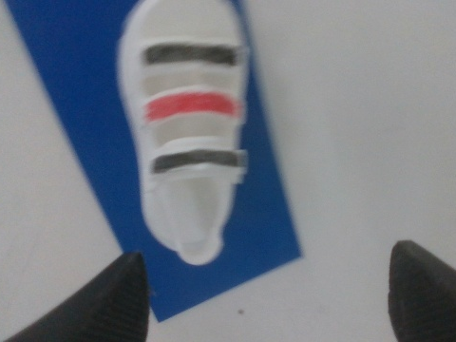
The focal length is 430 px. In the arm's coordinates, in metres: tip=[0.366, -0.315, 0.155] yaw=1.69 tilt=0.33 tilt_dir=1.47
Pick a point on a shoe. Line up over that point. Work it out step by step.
Shoe: at (190, 120)
Going straight down, the gripper lands at: (203, 158)
Offset right in the picture ≈ -0.003 m
Offset up in the picture ≈ 0.016 m
Picture right, in the arm's axes = (cos(yaw), sin(yaw)) = (cos(1.69), sin(1.69)) = (-0.119, 0.993)
Picture up, in the arm's axes = (-sin(yaw), cos(yaw)) = (-0.993, -0.119)
Move = offset right · picture right + offset up · picture up = -0.003 · (-0.119, 0.993) + 0.016 · (-0.993, -0.119) = (-0.016, -0.005) m
Goal = tip + move = (0.366, -0.315) + (-0.016, -0.005) = (0.350, -0.320) m
Distance to move = √((-0.016)² + (-0.005)²) = 0.017 m
Already lined up (within 0.02 m)? 0.017 < 0.02, so yes
